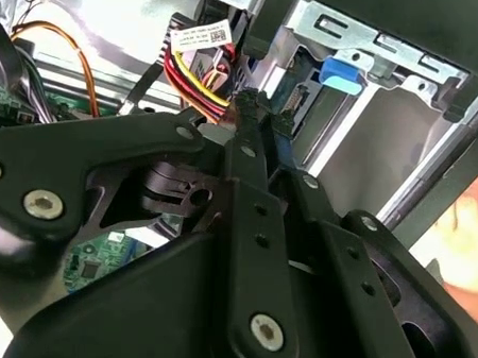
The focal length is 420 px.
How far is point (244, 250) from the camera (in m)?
0.079
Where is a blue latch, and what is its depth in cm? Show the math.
Pixel: (337, 74)
Endpoints: (321, 69), (358, 82)
Size in pixels = √((358 - 321)² + (82 - 69)²) = 39 px
Physical size ≈ 1.6 cm
Distance from the camera = focal length × physical size / size in pixels = 420 × 1.6 / 39 = 17.2 cm
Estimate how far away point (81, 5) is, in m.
0.287
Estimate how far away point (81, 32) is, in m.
0.298
